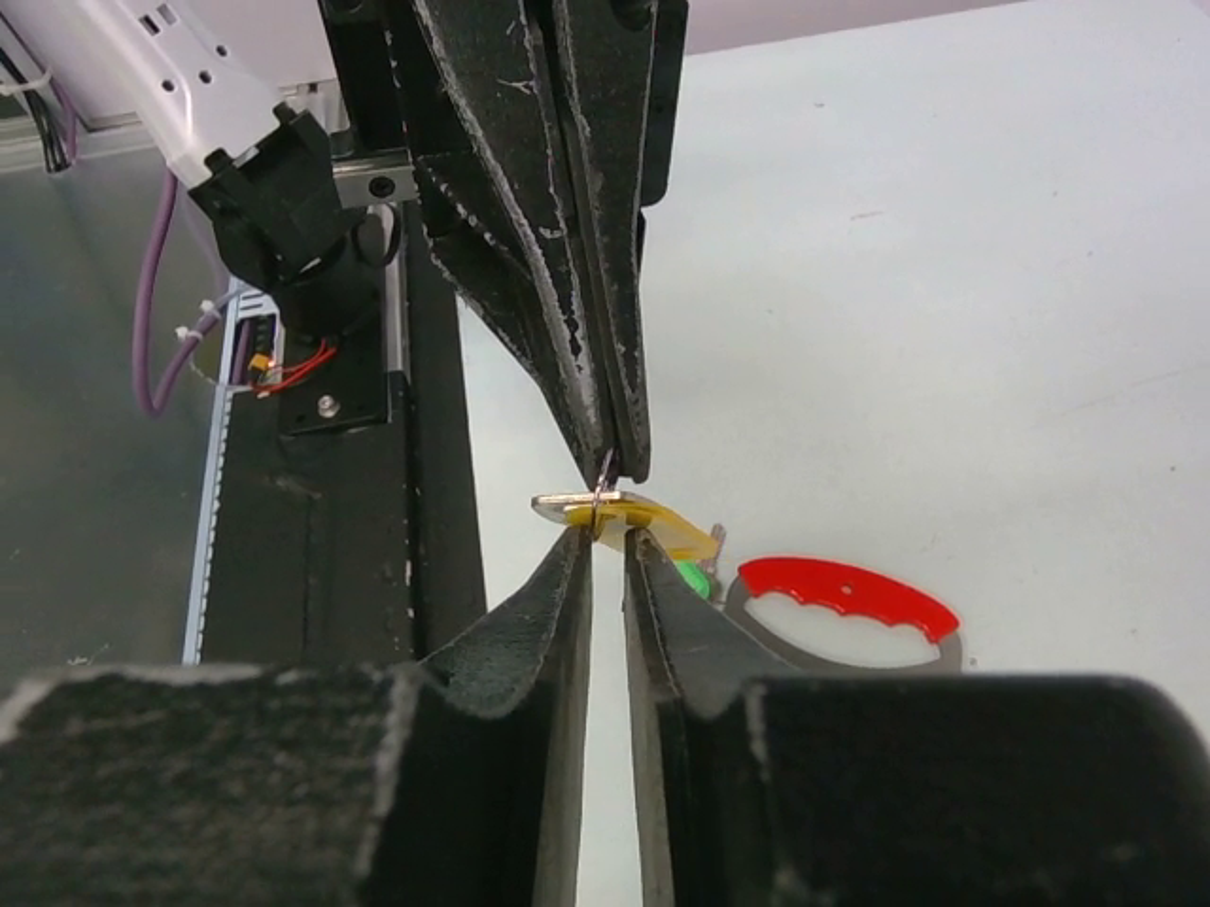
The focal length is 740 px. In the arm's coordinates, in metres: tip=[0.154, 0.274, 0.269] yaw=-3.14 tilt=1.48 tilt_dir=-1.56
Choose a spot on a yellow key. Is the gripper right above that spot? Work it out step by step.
Yellow key: pixel (624, 511)
Where the gripper would land: (607, 540)
Error right in the picture ≈ 0.004 m
Error up in the picture ≈ 0.000 m
Picture right, in the arm's axes = (cos(yaw), sin(yaw)) = (cos(-3.14), sin(-3.14)) = (-1.000, -0.002)
Picture up, in the arm's axes = (-sin(yaw), cos(yaw)) = (0.002, -1.000)
Move = error right * picture right + error up * picture up = 0.004 * (-1.000, -0.002) + 0.000 * (0.002, -1.000) = (-0.004, 0.000) m
New position = tip + move = (0.154, 0.274) + (-0.004, 0.000) = (0.150, 0.274) m
Distance to move = sqrt((-0.004)^2 + 0.000^2) = 0.004 m
Lined up (within 0.02 m)? 0.004 < 0.02, so yes
